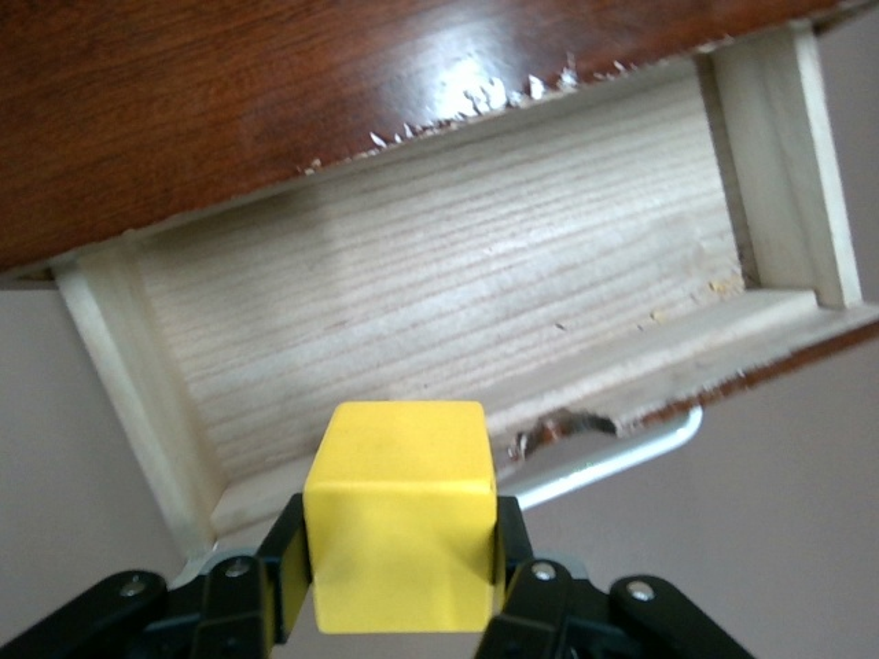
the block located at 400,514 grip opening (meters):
0.049
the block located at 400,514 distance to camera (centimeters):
13.5
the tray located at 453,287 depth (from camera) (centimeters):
26.6
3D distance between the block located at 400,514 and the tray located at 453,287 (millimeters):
149
